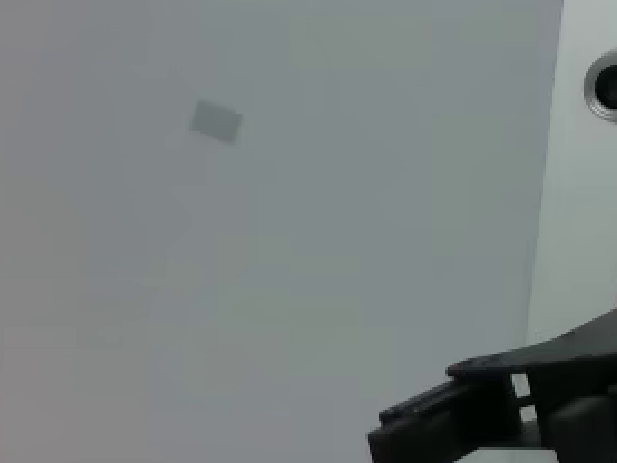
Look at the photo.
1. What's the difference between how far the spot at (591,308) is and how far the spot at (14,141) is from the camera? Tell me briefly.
Roughly 5.7 feet farther from the camera.
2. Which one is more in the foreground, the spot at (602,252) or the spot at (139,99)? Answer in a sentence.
It looks like the spot at (139,99) is nearer.
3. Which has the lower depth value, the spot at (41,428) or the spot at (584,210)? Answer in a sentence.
It looks like the spot at (41,428) is nearer.
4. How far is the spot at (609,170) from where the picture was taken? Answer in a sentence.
I'd estimate 8.5 feet.
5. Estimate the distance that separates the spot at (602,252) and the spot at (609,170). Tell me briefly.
Roughly 0.5 feet.
